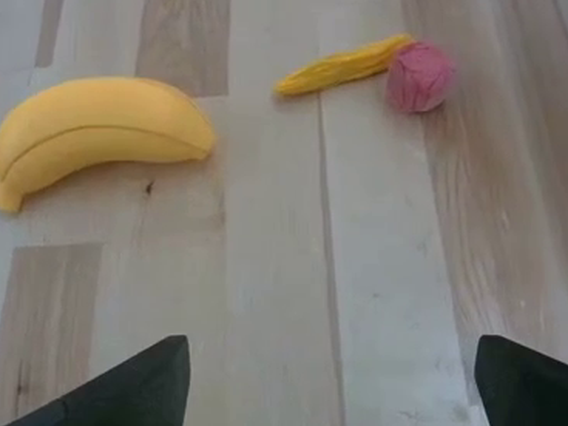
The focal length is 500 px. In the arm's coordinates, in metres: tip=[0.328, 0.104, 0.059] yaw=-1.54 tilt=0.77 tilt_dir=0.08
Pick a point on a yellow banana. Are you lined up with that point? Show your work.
Yellow banana: at (341, 67)
Spot straight below the gripper: (328, 405)
Gap right in the image ≈ 0.011 m
Gap up in the image ≈ 0.147 m
Image right, in the arm's axes = (cos(yaw), sin(yaw)) = (cos(-1.54), sin(-1.54)) = (0.031, -1.000)
Image up, in the arm's axes = (-sin(yaw), cos(yaw)) = (1.000, 0.031)
Move = gap right × image right + gap up × image up = 0.011 × (0.031, -1.000) + 0.147 × (1.000, 0.031) = (0.147, -0.006) m
New position = tip + move = (0.328, 0.104) + (0.147, -0.006) = (0.475, 0.098) m
Length of the move = √(0.147² + (-0.006)²) = 0.147 m
Lined up (within 0.02 m)? 0.147 ≥ 0.02, so no
